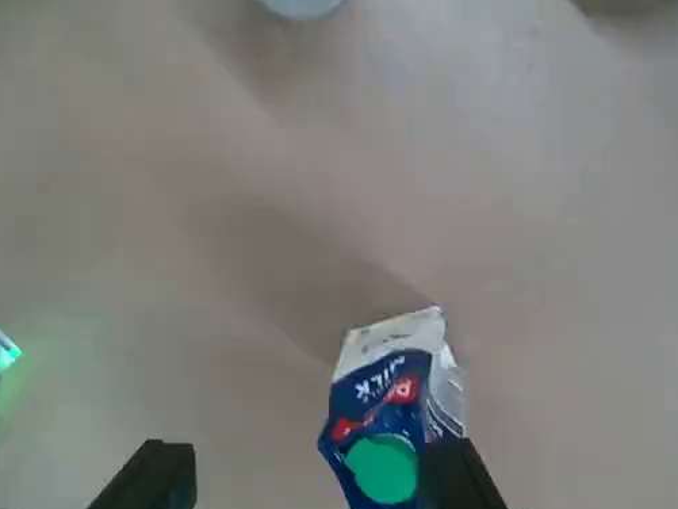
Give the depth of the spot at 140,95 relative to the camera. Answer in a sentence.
That's 41.1 cm.
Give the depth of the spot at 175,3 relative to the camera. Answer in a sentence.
That's 39.1 cm.
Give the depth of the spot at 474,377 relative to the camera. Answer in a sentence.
That's 42.6 cm.
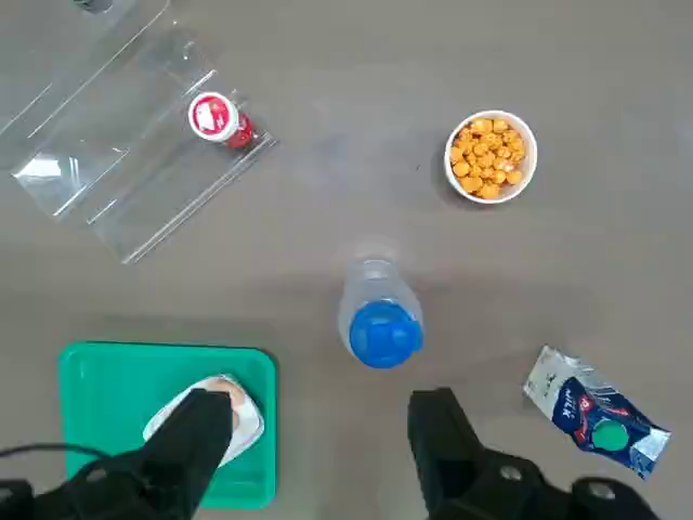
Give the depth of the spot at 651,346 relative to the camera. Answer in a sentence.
That's 62.7 cm.
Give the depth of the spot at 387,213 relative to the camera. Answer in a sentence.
That's 61.0 cm.
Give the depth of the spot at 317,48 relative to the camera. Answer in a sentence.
That's 57.8 cm.
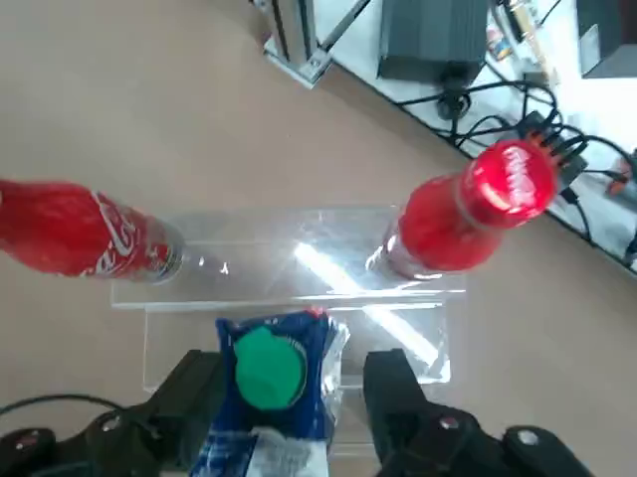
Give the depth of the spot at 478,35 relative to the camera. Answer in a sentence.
That's 43.8 cm.
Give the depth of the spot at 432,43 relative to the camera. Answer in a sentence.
That's 43.9 cm.
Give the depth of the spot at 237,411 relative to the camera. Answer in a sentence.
That's 16.0 cm.
